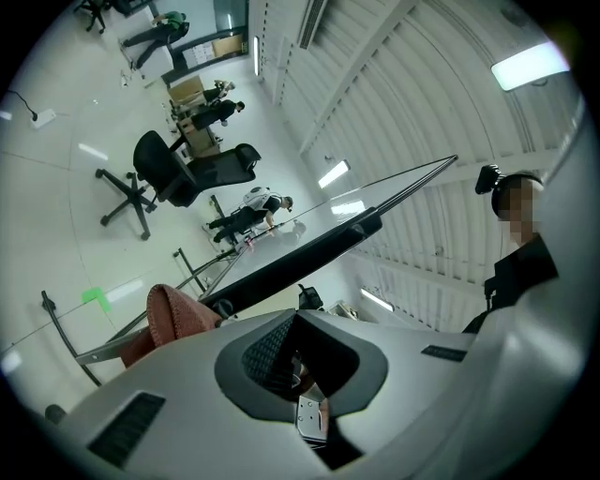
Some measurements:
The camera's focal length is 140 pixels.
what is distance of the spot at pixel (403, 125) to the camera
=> Looking through the camera, the spot at pixel (403, 125) is about 1199 mm away.
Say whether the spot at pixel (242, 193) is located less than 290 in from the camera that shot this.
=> Yes.
